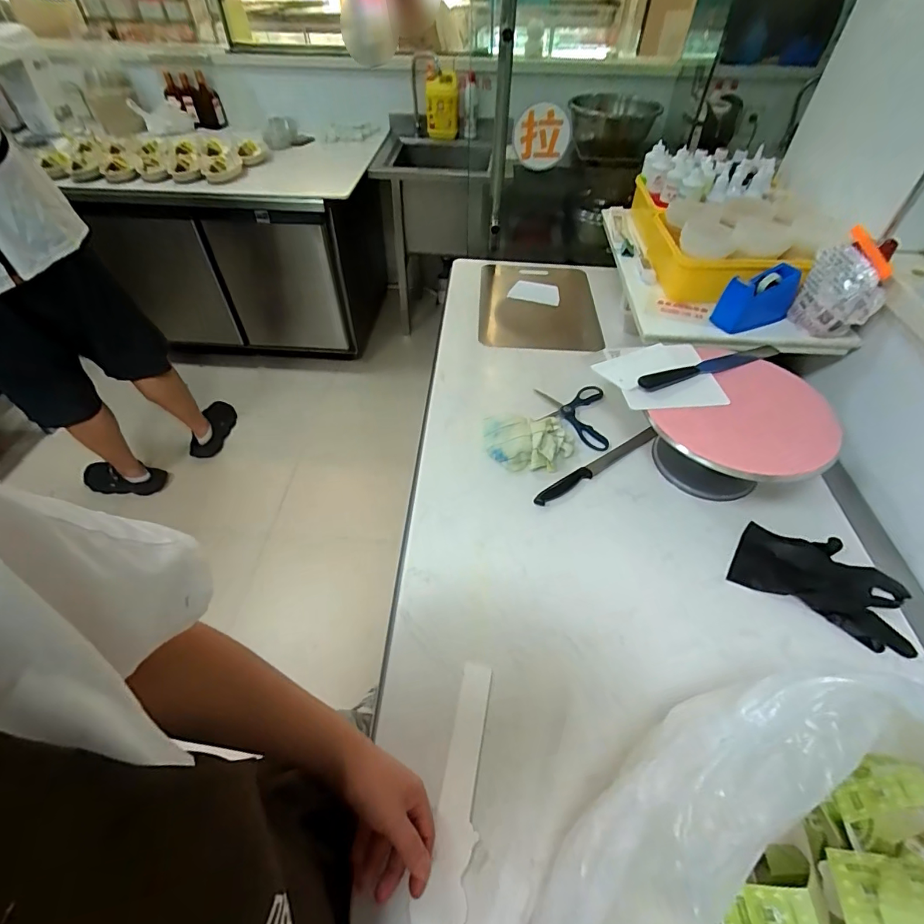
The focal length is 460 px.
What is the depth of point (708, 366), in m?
0.796
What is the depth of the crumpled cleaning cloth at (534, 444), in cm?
85.7
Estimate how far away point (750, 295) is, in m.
0.831
